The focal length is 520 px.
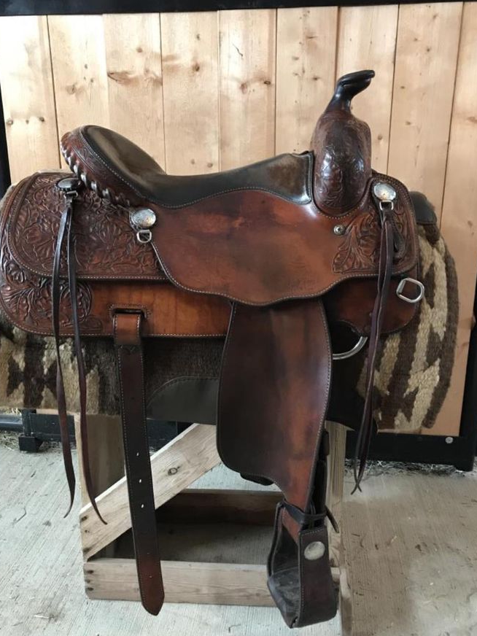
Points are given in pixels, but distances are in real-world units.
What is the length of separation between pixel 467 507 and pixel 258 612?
79cm

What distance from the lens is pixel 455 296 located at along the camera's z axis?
3.34 ft

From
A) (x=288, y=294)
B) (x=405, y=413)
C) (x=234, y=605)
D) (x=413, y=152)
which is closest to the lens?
(x=288, y=294)

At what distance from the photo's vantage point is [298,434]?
2.86 feet

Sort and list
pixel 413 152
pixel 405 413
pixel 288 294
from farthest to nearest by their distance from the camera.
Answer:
pixel 413 152
pixel 405 413
pixel 288 294

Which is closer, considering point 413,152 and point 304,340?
point 304,340

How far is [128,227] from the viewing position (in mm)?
915

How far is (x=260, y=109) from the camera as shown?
1.56 metres

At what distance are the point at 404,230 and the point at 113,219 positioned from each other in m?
0.51

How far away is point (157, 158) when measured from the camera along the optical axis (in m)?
1.63

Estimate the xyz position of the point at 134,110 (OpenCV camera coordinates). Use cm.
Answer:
(-32, -64, 159)

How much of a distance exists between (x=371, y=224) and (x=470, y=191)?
34.8 inches

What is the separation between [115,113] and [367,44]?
772 millimetres

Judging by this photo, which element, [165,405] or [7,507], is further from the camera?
[7,507]

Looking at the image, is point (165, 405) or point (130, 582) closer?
point (165, 405)

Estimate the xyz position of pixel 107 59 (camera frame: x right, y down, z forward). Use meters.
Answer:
(-0.39, -0.77, 1.55)

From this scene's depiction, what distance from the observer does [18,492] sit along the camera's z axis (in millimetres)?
1714

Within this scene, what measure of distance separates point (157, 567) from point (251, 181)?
0.73 metres

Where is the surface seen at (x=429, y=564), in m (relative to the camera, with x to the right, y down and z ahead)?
(0.52, 0.67, 1.42)

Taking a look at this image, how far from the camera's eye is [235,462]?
3.08 feet

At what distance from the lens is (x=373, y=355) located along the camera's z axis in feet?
2.78

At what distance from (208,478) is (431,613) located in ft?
2.67

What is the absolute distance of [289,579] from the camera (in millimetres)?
926
